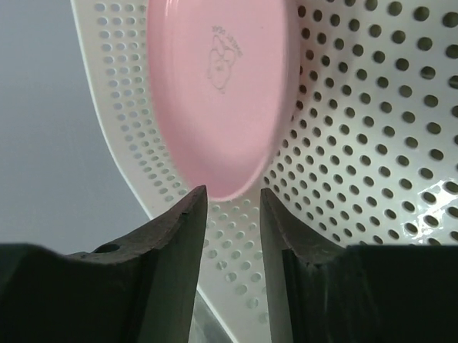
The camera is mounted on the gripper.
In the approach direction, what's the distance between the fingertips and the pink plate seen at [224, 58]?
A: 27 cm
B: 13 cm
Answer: B
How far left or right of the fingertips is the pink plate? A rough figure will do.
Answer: 1 cm left
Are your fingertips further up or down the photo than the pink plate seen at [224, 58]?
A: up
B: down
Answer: B
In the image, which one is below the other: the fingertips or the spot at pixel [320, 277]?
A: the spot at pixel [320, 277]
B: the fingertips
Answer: A
